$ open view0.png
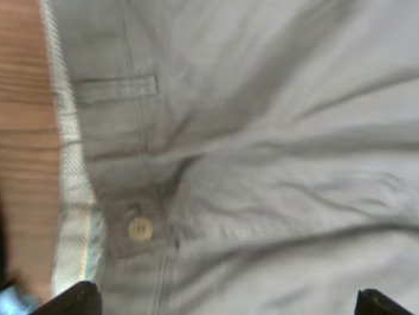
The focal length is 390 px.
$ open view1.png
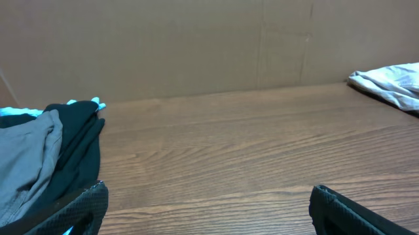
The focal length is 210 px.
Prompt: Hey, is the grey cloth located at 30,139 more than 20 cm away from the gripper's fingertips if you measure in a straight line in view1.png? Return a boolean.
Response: true

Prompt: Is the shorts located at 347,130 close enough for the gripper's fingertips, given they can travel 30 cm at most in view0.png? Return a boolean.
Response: true

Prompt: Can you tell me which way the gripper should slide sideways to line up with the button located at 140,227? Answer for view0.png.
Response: left

